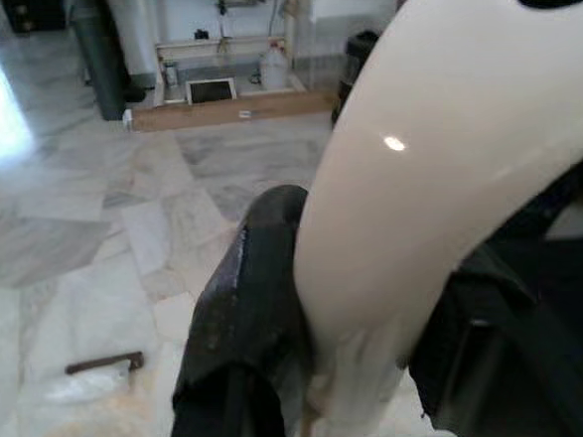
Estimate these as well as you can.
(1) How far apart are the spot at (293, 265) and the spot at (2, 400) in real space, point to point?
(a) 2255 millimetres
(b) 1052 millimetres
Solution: (b) 1052 millimetres
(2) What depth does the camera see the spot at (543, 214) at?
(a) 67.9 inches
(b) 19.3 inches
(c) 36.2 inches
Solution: (c) 36.2 inches
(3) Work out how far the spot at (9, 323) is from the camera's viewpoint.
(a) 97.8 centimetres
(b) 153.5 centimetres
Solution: (a) 97.8 centimetres
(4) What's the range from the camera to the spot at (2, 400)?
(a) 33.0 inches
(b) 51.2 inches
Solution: (a) 33.0 inches
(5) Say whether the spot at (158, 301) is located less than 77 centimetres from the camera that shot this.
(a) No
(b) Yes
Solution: (a) No
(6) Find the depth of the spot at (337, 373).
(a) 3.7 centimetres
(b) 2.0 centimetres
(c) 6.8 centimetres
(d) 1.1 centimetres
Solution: (c) 6.8 centimetres
